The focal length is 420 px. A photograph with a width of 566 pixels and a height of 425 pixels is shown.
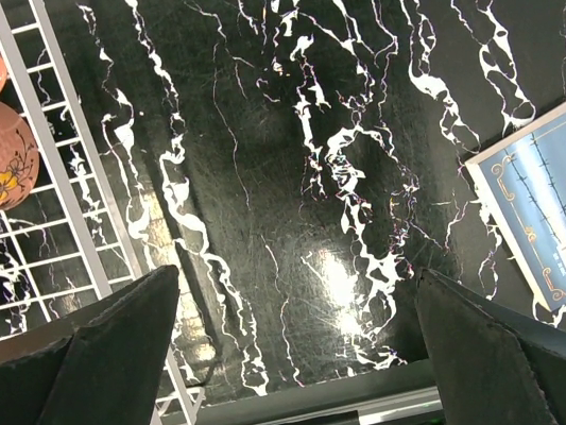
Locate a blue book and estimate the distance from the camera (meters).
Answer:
(561, 210), 0.314 meters

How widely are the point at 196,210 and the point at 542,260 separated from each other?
0.285m

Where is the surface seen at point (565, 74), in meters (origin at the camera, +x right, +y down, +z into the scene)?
(0.220, -0.107, 0.315)

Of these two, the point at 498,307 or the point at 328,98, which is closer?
the point at 498,307

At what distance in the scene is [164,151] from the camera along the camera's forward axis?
34.3 cm

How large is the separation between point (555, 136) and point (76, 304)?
16.42 inches

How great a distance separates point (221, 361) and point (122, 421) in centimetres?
28.5

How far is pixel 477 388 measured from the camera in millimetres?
95

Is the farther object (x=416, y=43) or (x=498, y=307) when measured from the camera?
(x=416, y=43)

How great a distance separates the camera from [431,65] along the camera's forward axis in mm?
320

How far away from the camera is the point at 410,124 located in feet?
1.078

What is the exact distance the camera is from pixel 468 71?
319mm

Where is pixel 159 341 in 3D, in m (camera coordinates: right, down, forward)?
(-0.039, 0.041, 0.131)

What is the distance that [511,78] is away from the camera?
0.318 m

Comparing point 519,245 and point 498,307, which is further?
point 519,245

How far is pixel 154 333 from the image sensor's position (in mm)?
126

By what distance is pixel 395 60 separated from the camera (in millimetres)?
321

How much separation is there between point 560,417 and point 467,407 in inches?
1.56
